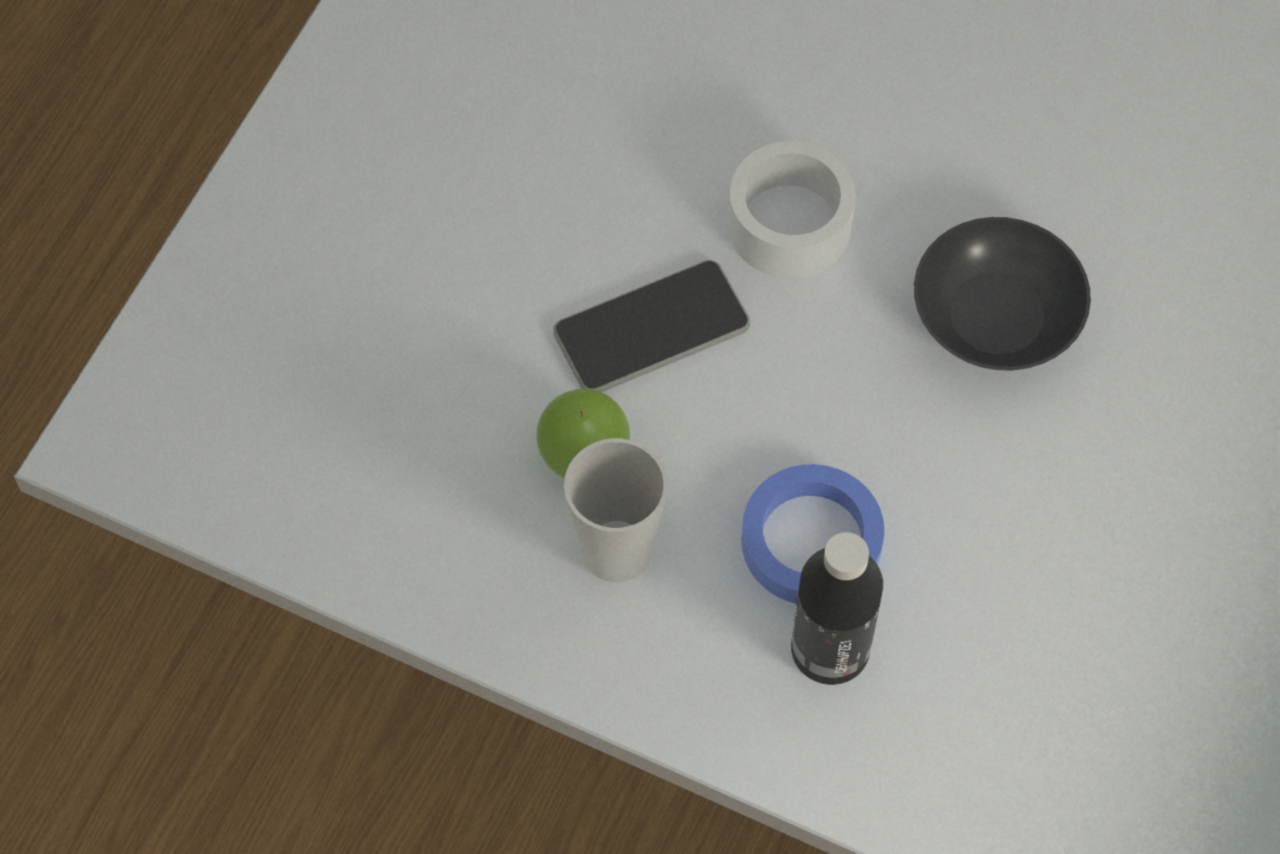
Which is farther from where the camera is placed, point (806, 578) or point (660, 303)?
point (660, 303)

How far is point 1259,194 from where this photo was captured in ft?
7.069

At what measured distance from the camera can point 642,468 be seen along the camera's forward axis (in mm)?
1941

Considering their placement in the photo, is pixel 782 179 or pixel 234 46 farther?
pixel 234 46

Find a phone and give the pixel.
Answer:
[651,326]

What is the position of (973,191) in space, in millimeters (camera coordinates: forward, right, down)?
(2155, 270, -191)

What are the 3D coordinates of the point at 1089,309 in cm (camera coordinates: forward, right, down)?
(206.4, 34.8, -9.1)

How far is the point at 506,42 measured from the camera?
2221mm

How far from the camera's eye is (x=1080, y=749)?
193.8cm

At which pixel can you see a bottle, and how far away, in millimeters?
(836,611), 1849 millimeters

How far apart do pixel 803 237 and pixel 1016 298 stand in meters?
0.178

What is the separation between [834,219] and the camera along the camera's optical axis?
6.847ft

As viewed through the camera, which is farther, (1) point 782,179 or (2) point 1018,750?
(1) point 782,179

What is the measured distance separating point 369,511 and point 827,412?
0.361 meters

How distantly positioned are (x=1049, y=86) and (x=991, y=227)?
0.554ft

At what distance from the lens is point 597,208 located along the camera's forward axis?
2.147m

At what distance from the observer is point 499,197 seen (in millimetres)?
2152

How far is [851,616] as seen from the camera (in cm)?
185.2

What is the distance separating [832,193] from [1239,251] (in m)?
0.329
